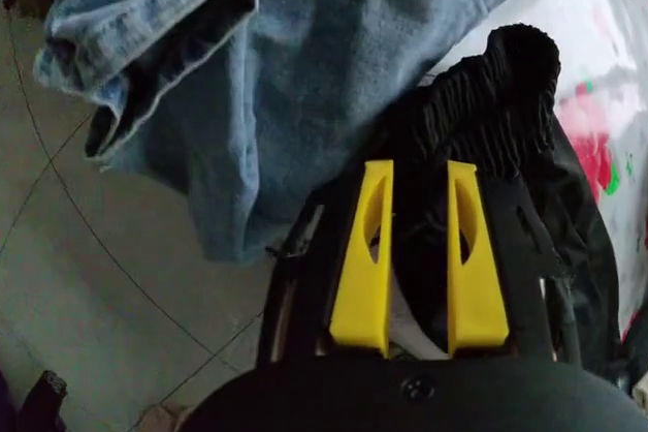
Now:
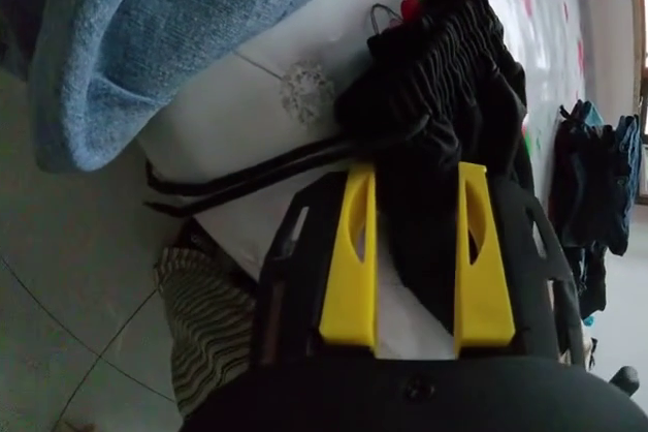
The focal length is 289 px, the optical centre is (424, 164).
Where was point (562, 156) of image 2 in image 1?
out of view
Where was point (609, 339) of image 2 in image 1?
out of view
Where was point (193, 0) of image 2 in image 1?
[293, 164]
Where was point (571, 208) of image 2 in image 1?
out of view
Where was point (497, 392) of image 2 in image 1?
on the gripper
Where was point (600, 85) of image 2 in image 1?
out of view
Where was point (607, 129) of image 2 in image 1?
out of view
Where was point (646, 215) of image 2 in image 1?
out of view
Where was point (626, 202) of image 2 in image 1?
out of view
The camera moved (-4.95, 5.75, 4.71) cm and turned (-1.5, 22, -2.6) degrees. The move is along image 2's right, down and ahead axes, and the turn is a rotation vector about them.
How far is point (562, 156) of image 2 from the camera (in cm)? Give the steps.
In image 1: out of view, so can't triangulate
Depth by eye ≈ 87.5 cm
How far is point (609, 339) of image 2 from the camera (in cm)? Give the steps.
In image 1: out of view, so can't triangulate
Depth by eye ≈ 152.3 cm
